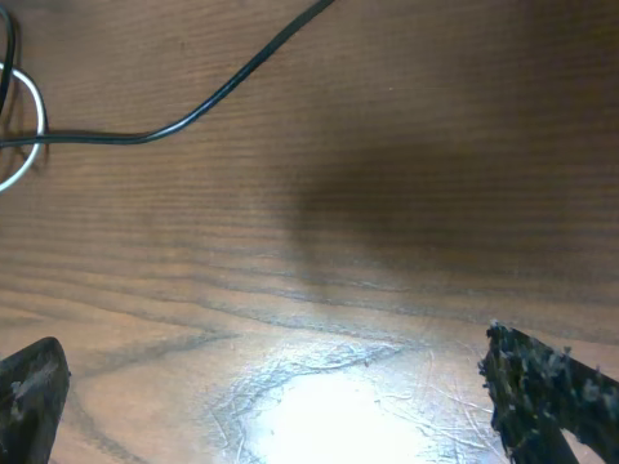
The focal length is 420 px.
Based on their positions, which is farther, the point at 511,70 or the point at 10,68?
the point at 10,68

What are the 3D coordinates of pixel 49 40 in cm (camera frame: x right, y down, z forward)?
(-15.4, -11.4, 23.2)

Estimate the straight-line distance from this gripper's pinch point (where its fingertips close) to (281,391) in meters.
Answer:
0.094

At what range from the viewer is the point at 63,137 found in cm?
21.9

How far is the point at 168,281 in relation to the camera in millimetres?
199

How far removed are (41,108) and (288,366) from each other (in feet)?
0.656

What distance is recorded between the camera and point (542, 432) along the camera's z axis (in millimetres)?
87

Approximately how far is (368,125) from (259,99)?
2.07 inches

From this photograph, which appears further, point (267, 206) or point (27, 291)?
point (27, 291)

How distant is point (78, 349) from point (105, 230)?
0.065 metres

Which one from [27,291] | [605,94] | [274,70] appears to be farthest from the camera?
[27,291]

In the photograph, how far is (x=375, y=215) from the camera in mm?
178

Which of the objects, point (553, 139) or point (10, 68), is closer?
point (553, 139)

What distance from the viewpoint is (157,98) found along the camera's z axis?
0.686 feet

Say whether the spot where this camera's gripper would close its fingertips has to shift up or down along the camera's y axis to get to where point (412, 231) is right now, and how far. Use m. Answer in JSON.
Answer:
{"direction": "up", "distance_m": 0.035}

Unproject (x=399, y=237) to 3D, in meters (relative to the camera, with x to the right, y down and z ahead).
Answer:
(0.036, 0.002, 0.175)

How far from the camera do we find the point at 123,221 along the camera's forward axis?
209 mm

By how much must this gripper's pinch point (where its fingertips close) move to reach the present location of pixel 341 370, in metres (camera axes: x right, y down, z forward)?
(0.023, 0.023, 0.083)

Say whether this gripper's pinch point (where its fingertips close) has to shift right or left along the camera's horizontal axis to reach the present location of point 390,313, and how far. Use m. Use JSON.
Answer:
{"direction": "right", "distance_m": 0.042}

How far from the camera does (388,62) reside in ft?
0.598

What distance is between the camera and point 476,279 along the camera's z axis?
0.550ft

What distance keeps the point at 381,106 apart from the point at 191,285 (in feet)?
0.388

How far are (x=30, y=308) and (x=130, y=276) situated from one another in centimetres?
7.1

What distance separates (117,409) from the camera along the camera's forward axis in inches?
7.91

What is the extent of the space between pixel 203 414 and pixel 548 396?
15.4cm

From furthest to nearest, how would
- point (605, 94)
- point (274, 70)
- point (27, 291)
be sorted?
1. point (27, 291)
2. point (274, 70)
3. point (605, 94)

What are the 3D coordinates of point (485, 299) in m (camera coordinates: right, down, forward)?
(0.066, 0.026, 0.166)
